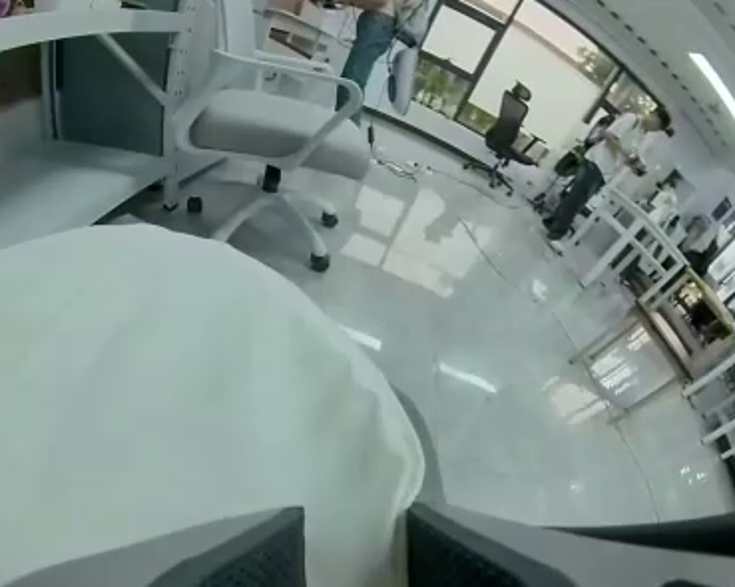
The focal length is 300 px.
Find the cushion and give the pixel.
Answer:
[58,444]

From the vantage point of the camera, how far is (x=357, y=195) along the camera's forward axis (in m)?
1.558

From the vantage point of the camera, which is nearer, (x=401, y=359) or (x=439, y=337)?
(x=401, y=359)

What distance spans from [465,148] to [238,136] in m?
4.162

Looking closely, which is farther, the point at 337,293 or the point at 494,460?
the point at 337,293

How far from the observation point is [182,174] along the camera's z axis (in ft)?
3.164

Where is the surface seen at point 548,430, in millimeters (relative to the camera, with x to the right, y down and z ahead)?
(615, 429, 845)

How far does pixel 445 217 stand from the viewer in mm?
1859

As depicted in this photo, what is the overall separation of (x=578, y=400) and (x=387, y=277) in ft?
3.064

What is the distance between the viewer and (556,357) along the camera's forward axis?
1212 mm

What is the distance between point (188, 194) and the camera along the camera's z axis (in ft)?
3.368

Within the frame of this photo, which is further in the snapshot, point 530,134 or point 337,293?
point 530,134

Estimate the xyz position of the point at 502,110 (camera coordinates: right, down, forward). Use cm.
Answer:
(159.3, -224.9, 334.1)

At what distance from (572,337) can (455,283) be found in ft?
2.607

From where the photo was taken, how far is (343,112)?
1.999 ft

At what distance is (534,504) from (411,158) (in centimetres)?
280.4

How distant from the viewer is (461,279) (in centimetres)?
132.1

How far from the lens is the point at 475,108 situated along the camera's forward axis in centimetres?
402.6
